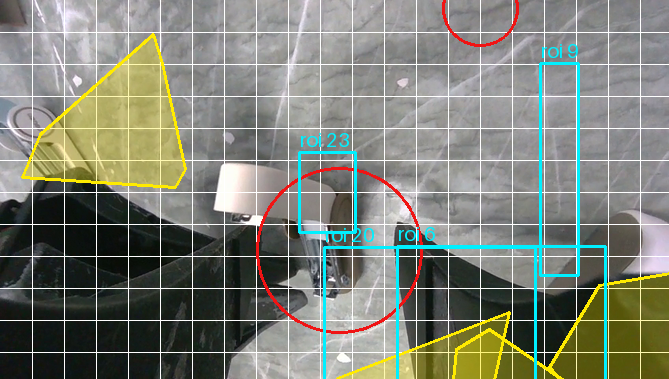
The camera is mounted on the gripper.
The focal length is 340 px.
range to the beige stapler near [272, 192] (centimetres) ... 11.9
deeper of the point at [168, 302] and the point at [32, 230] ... point at [32, 230]
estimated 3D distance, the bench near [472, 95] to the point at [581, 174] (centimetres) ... 5.0
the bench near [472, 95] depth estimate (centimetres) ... 13.0
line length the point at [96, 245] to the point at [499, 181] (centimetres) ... 17.2
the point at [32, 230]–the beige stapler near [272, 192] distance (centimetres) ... 9.3
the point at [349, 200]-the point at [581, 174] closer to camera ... point at [581, 174]
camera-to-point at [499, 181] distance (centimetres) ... 14.0
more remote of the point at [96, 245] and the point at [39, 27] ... point at [39, 27]
